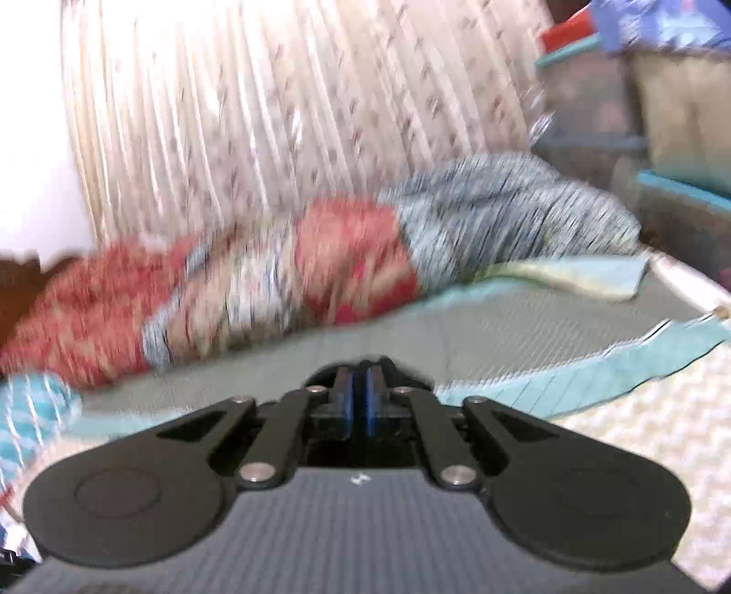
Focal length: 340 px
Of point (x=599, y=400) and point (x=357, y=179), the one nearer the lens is point (x=599, y=400).
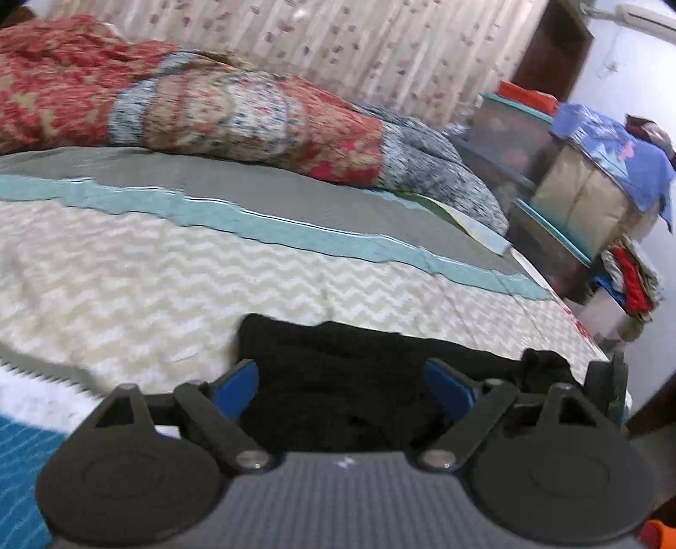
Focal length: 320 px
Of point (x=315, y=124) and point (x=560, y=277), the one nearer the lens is point (x=315, y=124).
